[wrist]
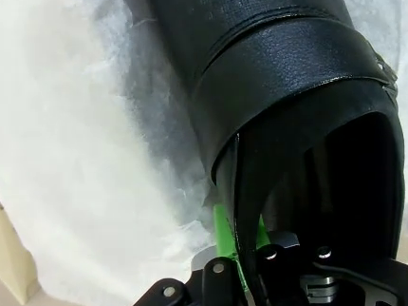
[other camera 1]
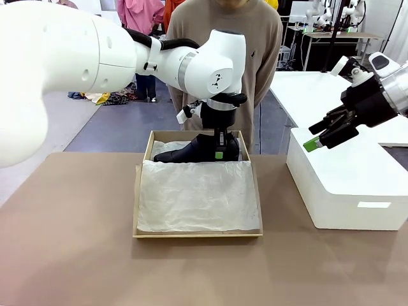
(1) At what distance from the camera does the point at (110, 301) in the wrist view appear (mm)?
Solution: 237 mm
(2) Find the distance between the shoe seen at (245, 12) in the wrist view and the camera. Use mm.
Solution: 94 mm
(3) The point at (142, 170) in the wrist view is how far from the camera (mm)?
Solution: 154 mm
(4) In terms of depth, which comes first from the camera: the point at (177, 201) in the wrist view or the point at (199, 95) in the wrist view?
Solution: The point at (199, 95) in the wrist view
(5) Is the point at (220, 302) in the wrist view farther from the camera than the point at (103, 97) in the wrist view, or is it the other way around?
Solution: The point at (103, 97) in the wrist view
